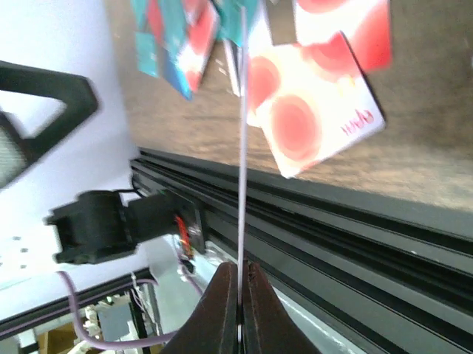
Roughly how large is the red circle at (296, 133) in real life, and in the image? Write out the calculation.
Actual span ≈ 4.2 cm
Opposite edges: (296, 96), (296, 161)
Span in pixels = 161 - 96 = 65 px
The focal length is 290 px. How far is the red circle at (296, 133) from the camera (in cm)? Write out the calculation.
Distance from the camera = focal length * actual span / span in pixels = 290 * 4.2 / 65 = 18.7 cm
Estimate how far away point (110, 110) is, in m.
0.645
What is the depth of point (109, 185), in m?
0.669
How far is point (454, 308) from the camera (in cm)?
12.6
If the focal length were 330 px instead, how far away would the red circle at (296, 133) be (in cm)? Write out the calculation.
Distance from the camera = focal length * actual span / span in pixels = 330 * 4.2 / 65 = 21.3 cm
